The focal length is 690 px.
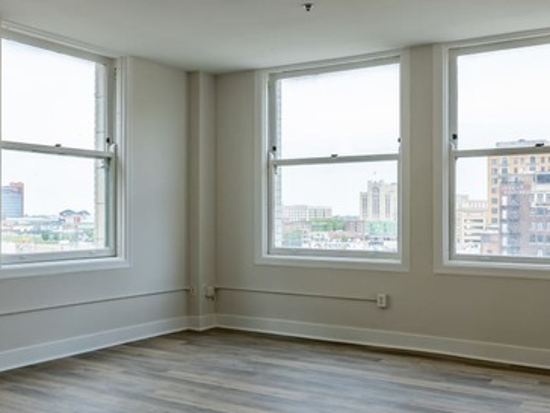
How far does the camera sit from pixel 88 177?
228 inches

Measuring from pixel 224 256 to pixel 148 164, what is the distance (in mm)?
1254

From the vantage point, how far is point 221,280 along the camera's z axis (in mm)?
6861

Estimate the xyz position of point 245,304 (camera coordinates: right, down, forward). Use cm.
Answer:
(-29, 96, 672)

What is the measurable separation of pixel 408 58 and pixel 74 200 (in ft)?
9.91

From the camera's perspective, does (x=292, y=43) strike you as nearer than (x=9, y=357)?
No

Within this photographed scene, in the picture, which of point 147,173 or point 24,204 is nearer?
point 24,204

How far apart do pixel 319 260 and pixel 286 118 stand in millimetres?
1419

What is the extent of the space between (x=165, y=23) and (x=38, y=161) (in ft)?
4.77

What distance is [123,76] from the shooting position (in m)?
6.01

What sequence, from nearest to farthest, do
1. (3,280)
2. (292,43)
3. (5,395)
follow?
(5,395) < (3,280) < (292,43)

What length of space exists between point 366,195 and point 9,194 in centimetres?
307

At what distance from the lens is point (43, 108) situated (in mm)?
5315

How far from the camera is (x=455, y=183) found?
5825 millimetres

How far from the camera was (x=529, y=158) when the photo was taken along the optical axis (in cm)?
560

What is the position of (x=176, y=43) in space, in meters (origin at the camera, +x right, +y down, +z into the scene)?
(-0.81, -1.33, 5.63)

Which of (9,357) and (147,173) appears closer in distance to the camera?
(9,357)

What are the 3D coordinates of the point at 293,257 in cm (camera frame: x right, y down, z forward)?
(17, 48, 653)

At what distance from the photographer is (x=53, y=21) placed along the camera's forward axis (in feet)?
16.3

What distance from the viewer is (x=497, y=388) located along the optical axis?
4627mm

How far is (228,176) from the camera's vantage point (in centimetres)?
686

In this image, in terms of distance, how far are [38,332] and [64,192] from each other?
3.82ft

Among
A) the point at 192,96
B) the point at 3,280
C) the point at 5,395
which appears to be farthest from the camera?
the point at 192,96
